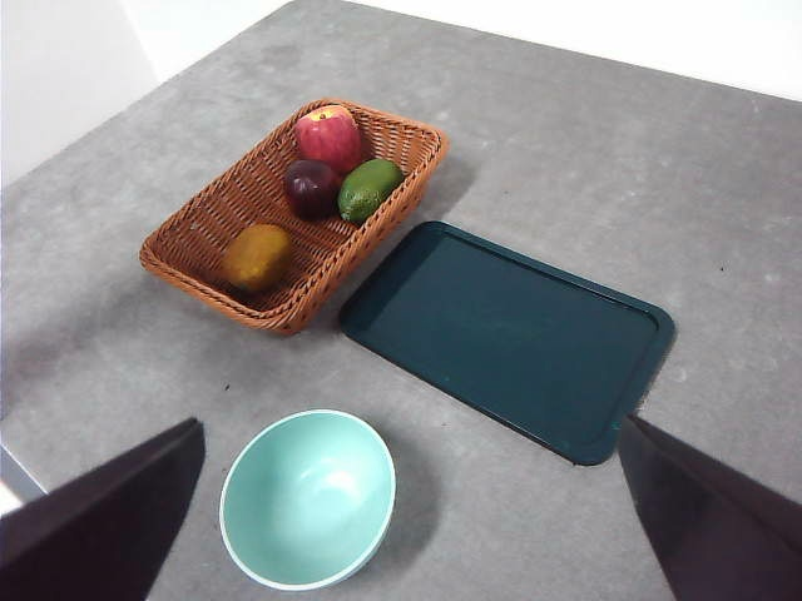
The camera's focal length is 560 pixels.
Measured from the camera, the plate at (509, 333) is 49.7 cm away.
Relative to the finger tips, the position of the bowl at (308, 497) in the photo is lower.
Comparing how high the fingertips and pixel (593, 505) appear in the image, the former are higher.
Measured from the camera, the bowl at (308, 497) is 42.7 cm away.
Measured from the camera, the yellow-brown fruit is 52.9 cm away.
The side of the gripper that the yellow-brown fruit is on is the left.
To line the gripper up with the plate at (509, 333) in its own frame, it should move 8.6 cm right and 13.7 cm down.
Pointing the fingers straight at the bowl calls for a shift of 7.7 cm left and 22.3 cm down.
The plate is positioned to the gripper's right.
